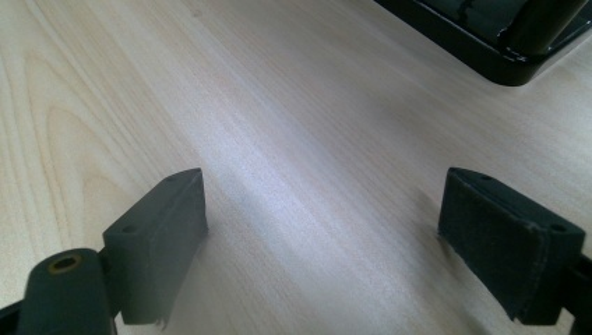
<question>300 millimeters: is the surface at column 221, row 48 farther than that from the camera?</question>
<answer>No.</answer>
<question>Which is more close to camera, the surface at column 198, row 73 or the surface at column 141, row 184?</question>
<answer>The surface at column 141, row 184.</answer>
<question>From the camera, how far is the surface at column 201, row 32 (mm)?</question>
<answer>About 153 millimeters.</answer>
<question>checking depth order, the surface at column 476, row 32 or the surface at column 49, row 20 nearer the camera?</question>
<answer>The surface at column 476, row 32.</answer>
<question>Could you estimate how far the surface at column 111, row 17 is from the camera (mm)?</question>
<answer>About 160 millimeters.</answer>
